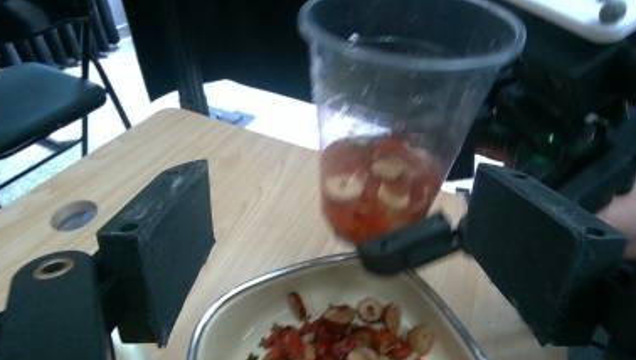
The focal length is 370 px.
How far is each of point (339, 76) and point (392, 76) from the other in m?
0.018

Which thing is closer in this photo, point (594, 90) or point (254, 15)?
point (594, 90)

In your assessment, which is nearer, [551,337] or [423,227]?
[551,337]

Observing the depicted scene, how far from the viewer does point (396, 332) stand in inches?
8.49

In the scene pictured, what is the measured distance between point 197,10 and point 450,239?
149.7cm

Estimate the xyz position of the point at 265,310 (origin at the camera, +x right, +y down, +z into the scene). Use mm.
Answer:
(-32, 79, 221)

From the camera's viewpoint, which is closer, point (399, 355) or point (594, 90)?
point (594, 90)

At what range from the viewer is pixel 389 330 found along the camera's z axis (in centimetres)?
20.5

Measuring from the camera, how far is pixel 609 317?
6.6 cm

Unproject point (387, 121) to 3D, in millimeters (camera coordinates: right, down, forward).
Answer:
(23, -19, 120)

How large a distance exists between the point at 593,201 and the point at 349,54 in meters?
0.113

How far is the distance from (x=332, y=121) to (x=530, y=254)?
0.251ft

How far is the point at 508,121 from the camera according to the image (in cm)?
17.5

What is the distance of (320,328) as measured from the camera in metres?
0.192

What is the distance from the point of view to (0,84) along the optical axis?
980 millimetres

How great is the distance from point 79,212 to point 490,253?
1.524 ft

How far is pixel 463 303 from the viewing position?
354 millimetres

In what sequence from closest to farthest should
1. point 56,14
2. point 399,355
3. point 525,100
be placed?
point 525,100
point 399,355
point 56,14

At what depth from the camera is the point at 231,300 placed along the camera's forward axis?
0.207m

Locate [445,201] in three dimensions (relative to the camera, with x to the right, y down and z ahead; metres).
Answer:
(0.158, 0.026, 0.462)

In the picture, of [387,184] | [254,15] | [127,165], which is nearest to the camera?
[387,184]

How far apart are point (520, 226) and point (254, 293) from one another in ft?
0.547

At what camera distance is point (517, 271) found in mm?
82
